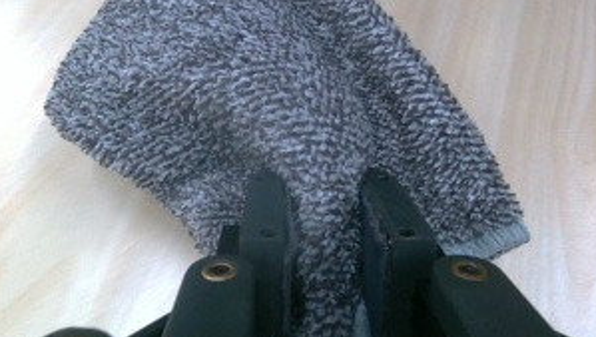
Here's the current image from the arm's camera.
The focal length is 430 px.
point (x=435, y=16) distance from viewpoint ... 0.203 m.
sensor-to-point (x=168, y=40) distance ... 0.095 m.
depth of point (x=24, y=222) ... 0.147 m.
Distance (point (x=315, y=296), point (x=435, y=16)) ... 0.165 m.
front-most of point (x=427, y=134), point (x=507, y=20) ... Point (x=427, y=134).
